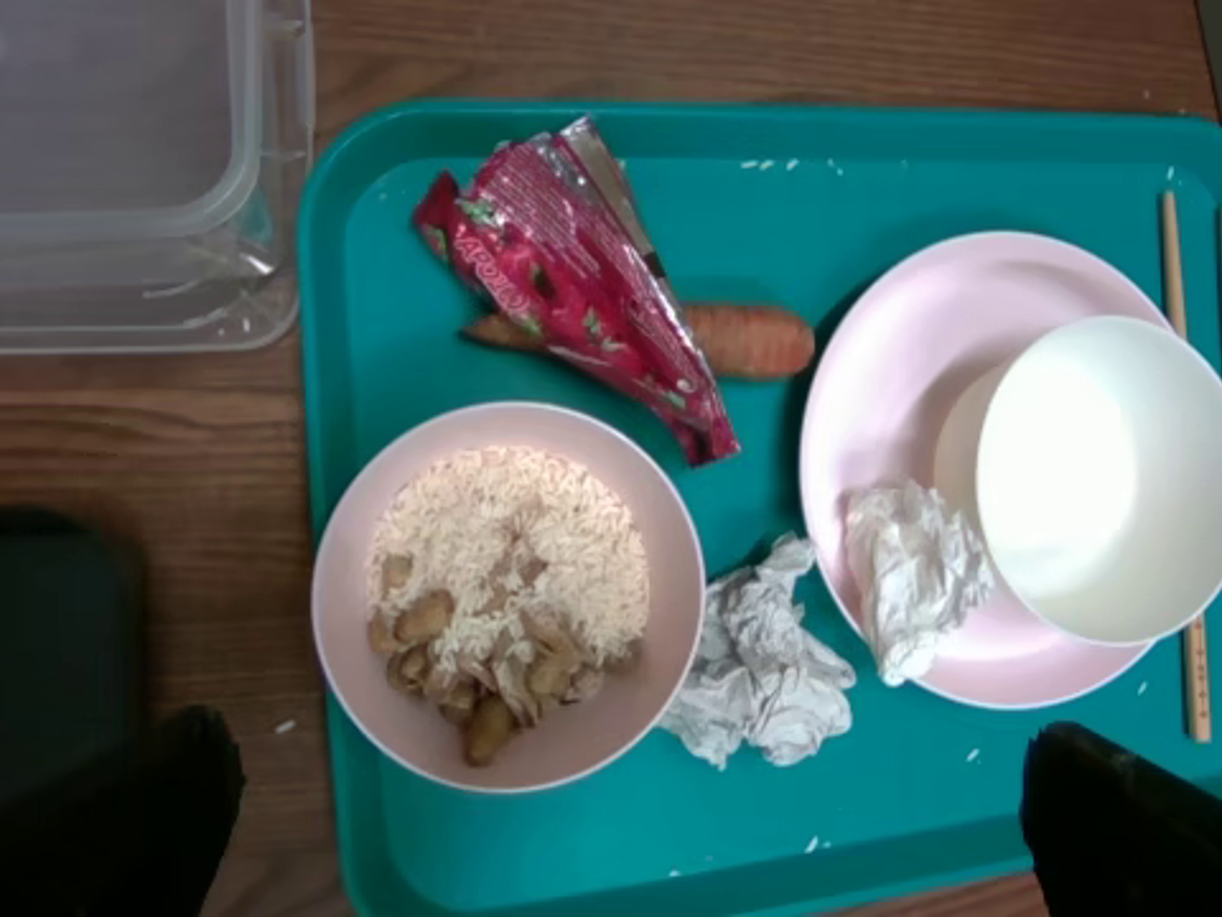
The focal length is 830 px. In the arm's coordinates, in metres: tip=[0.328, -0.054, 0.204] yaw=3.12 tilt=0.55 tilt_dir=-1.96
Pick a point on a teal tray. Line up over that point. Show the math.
Teal tray: at (963, 803)
Where the gripper would land: (510, 593)
Gap right in the image ≈ 0.186 m
Gap up in the image ≈ -0.091 m
Image right, in the arm's axes = (cos(yaw), sin(yaw)) = (cos(3.12), sin(3.12)) = (-1.000, 0.022)
Image up, in the arm's axes = (-sin(yaw), cos(yaw)) = (-0.022, -1.000)
Move = gap right × image right + gap up × image up = 0.186 × (-1.000, 0.022) + (-0.091) × (-0.022, -1.000) = (-0.184, 0.095) m
Target = tip + move = (0.328, -0.054) + (-0.184, 0.095) = (0.144, 0.041) m
Distance to move = √((-0.184)² + 0.095²) = 0.207 m
Already lined up (within 0.02 m)? 0.207 ≥ 0.02, so no
